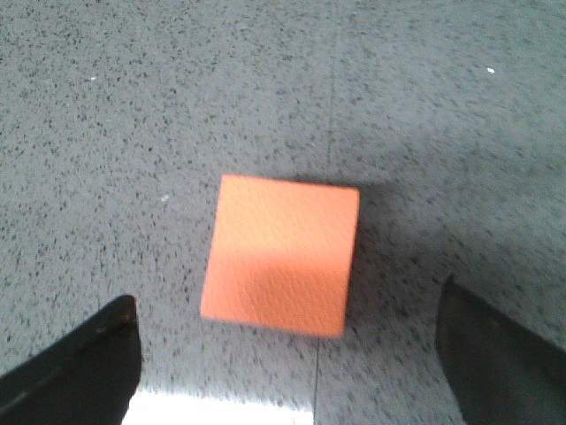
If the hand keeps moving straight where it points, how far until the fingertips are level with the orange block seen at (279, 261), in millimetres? 63 millimetres
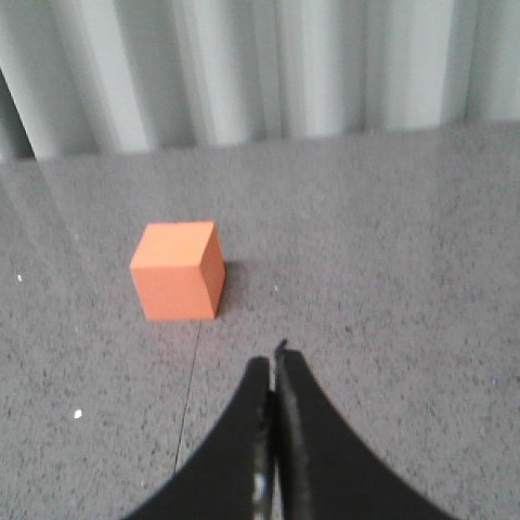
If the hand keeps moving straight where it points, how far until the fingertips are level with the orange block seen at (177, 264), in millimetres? 292 millimetres
